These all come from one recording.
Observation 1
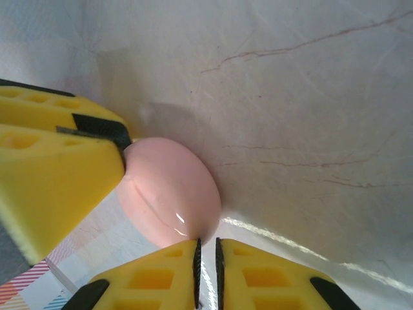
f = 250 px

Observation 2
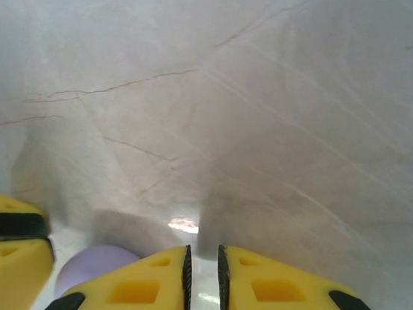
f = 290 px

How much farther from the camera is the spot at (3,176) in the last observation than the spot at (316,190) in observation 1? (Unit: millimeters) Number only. 59
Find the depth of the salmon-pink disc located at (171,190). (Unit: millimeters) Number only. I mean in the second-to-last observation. 90
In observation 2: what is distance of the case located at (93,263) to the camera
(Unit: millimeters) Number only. 99
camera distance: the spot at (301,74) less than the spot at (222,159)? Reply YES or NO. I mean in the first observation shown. YES
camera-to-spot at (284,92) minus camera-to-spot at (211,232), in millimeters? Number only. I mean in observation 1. -33
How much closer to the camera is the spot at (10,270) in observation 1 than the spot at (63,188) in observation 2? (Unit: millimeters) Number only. 44
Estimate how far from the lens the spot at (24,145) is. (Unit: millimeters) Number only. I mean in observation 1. 77
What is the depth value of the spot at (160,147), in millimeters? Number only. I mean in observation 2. 90
